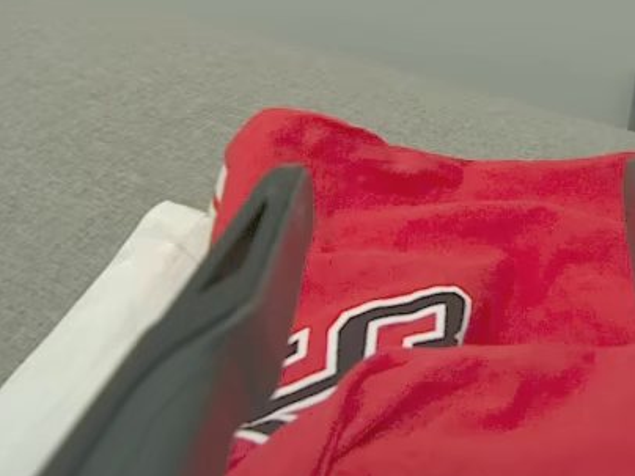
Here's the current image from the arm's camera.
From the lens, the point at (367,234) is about 238 millimetres away.
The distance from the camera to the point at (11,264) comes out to 301 millimetres.
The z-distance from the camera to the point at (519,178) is 264 millimetres.
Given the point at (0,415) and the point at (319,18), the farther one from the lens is the point at (319,18).
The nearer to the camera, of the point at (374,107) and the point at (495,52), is the point at (374,107).
